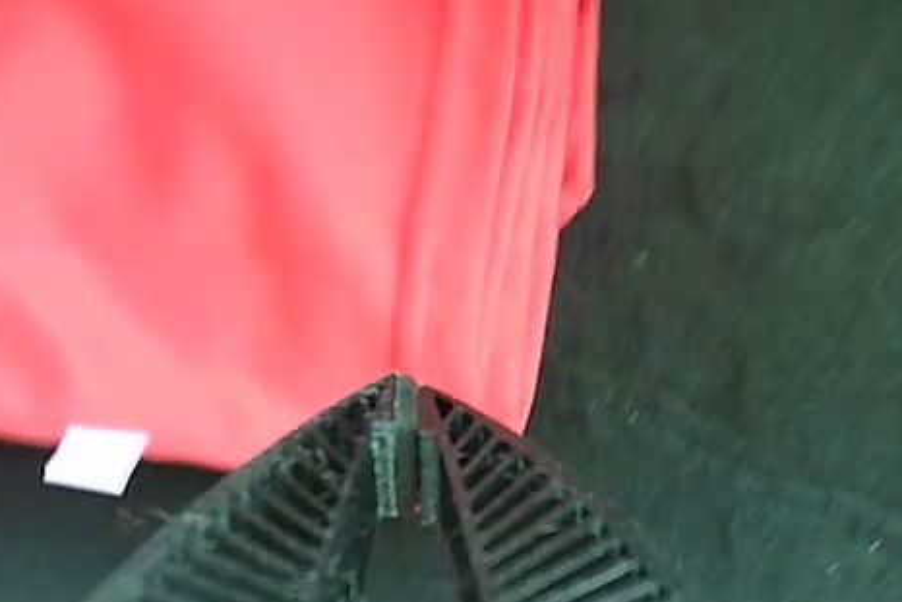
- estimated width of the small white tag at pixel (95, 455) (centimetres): 2.1
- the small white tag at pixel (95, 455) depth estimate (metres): 0.213
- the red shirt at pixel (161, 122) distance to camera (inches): 8.5
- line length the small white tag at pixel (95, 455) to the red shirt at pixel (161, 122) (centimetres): 8.2
